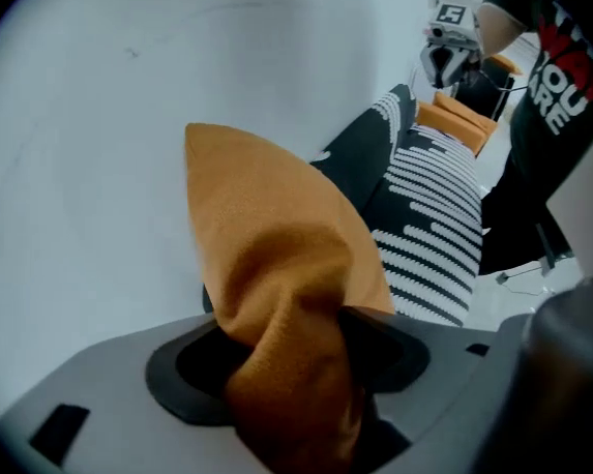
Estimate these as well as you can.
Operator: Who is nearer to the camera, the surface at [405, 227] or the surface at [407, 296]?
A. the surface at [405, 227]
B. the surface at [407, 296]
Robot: B
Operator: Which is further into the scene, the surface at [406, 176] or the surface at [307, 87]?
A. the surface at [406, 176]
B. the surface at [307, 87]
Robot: A
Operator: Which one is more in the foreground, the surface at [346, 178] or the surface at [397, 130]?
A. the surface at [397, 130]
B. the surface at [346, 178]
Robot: B
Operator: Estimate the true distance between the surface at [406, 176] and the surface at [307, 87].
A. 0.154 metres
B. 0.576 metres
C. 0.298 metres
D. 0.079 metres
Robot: B
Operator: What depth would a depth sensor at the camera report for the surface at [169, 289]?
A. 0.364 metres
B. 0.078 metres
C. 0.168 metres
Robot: C
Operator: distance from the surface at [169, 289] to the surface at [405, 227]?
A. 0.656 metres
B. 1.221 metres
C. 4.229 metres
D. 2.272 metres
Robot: A
